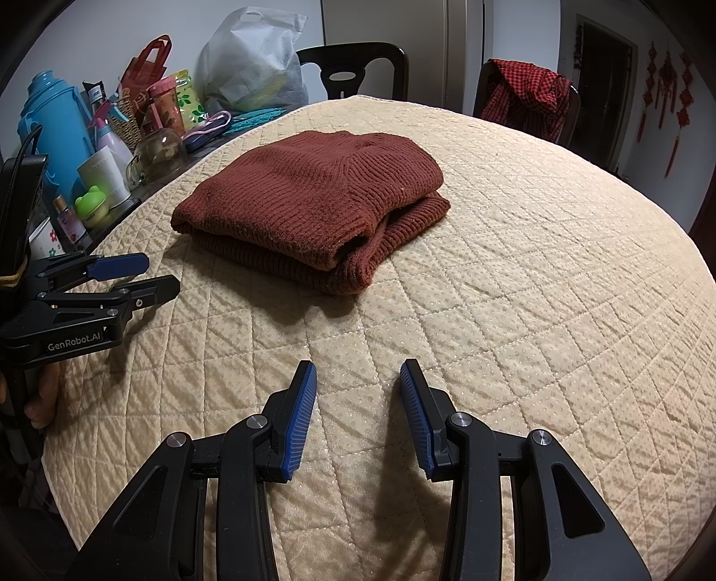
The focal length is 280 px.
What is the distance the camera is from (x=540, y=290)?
0.152m

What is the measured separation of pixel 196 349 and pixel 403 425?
0.386 feet

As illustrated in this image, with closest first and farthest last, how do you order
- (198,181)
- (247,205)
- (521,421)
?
(521,421)
(247,205)
(198,181)

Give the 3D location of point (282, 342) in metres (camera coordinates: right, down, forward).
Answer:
(-0.038, 0.022, 0.139)

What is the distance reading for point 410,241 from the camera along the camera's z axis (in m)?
0.185

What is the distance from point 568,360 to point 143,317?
0.274 metres

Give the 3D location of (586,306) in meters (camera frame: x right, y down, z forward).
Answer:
(0.160, 0.004, 0.140)

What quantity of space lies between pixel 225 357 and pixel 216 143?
1.640ft

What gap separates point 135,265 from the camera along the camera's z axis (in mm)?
177

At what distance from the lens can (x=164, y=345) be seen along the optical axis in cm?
13.9

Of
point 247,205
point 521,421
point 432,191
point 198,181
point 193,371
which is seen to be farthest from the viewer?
point 198,181

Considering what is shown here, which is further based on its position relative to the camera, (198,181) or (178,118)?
(178,118)

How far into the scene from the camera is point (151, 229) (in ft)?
0.748

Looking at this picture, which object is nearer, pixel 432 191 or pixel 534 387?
pixel 534 387

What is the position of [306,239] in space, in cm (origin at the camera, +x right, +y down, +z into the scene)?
(-2.4, -3.0, 13.1)

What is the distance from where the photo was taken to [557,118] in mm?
572

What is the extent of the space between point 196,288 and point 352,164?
141 mm

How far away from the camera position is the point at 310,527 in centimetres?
8.2

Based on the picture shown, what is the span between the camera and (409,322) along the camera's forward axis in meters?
0.143

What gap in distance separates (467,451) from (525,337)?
0.096m

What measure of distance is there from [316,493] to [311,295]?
10.6 cm

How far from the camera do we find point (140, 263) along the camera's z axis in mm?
180

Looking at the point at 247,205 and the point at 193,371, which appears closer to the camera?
the point at 193,371
